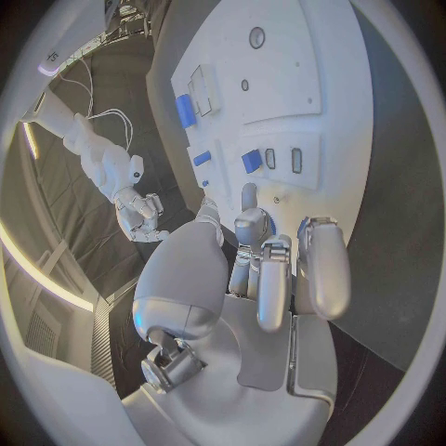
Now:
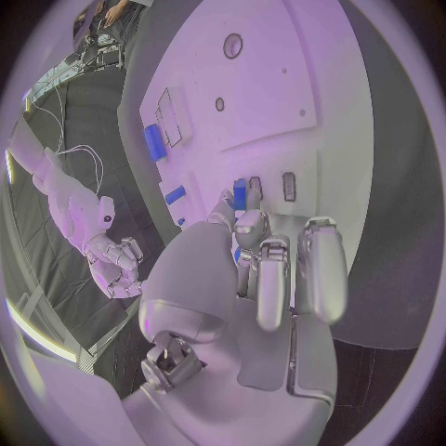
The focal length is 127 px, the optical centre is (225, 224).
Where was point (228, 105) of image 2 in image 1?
[251, 87]
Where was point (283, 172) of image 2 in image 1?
[292, 147]
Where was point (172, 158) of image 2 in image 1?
[201, 126]
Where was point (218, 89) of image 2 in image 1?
[244, 72]
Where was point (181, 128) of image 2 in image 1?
[211, 101]
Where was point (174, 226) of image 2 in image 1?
[197, 188]
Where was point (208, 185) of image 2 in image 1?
[231, 152]
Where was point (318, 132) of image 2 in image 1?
[323, 118]
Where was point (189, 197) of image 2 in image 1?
[213, 161]
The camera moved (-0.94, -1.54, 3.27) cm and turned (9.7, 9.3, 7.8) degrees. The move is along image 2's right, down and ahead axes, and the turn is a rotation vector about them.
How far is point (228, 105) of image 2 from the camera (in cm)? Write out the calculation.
In image 1: (251, 87)
Lens distortion: too large to triangulate
Depth by eye ≈ 11.0 cm
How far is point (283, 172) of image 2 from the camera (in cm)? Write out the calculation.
In image 1: (292, 147)
Lens distortion: too large to triangulate
Depth by eye ≈ 10.9 cm
